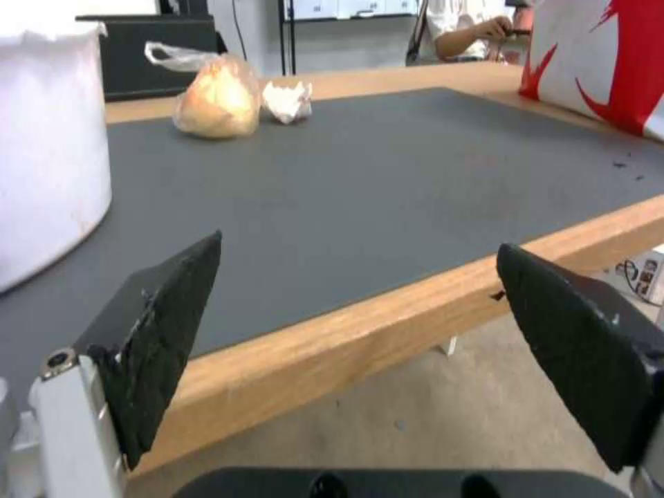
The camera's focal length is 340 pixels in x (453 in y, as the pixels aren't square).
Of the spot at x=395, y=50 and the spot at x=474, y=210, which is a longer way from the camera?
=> The spot at x=395, y=50.
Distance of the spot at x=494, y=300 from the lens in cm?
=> 19.5 cm.
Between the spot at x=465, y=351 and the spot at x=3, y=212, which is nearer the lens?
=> The spot at x=3, y=212.
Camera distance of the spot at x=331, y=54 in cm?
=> 304.9 cm.
